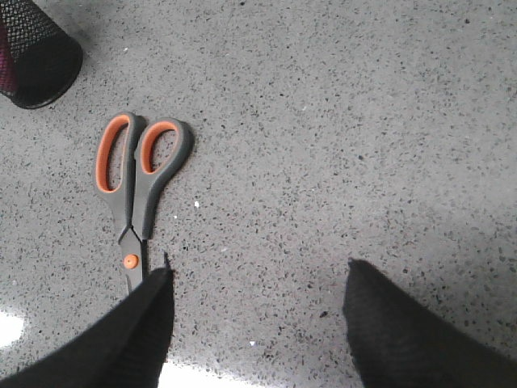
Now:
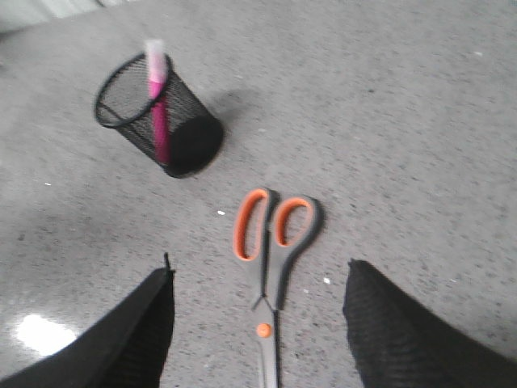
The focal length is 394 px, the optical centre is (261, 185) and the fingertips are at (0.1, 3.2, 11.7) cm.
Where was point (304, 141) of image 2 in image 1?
[172, 60]
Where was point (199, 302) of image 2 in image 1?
[60, 243]
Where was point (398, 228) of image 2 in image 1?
[265, 145]
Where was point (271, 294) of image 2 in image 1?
[138, 224]
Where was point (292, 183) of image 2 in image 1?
[160, 106]
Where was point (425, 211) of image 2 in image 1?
[290, 126]
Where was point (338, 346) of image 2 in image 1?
[206, 265]
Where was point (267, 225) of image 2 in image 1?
[133, 153]
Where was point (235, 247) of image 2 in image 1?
[98, 180]
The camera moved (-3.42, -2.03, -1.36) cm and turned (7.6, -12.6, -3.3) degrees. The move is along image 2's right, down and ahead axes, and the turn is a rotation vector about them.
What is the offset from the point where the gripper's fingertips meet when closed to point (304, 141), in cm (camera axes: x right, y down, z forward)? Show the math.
In image 1: (172, 60)
Lens distortion: small
With the camera's turn undone = (172, 60) rotated by (-7.6, 12.6, 3.3) degrees = (267, 116)
Parallax in x = 267 - 304 = -37 px
Pixels from centre = 267 - 261 = 6 px
Depth = (focal length * move right - pixels from centre * move ahead) / parallax = (394 * (-3.42) - 6 * (-1.36)) / (-37) = (-1347.48 - (-8.16)) / (-37) = -1339.32 / (-37) = 36.2 cm
Right of the camera = (x - centre x) * depth / focal length = (304 - 261) * 36.2 / 394 = 4.0 cm
Down from the camera = (y - centre y) * depth / focal length = (141 - 185) * 36.2 / 394 = -4.0 cm
From the fingertips = (right, down, depth) - fingertips = (4.0, -4.0, 36.2) - (0.1, 3.2, 11.7) = (3.9, -7.2, 24.5) cm
Is that point where the fingertips would close? no
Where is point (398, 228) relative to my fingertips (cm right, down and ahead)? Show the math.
In image 1: (265, 145)
Lens distortion: small
With the camera's turn undone = (265, 145) rotated by (-7.6, 12.6, 3.3) degrees = (354, 200)
Parallax in x = 354 - 398 = -44 px
Pixels from centre = 354 - 261 = 93 px
Depth = (focal length * move right - pixels from centre * move ahead) / parallax = (394 * (-3.42) - 93 * (-1.36)) / (-44) = (-1347.48 - (-126.48)) / (-44) = -1221 / (-44) = 27.8 cm
Right of the camera = (x - centre x) * depth / focal length = (398 - 261) * 27.8 / 394 = 9.7 cm
Down from the camera = (y - centre y) * depth / focal length = (228 - 185) * 27.8 / 394 = 3.0 cm
From the fingertips = (right, down, depth) - fingertips = (9.7, 3.0, 27.8) - (0.1, 3.2, 11.7) = (9.6, -0.2, 16.1) cm
Is that point where the fingertips would close? no
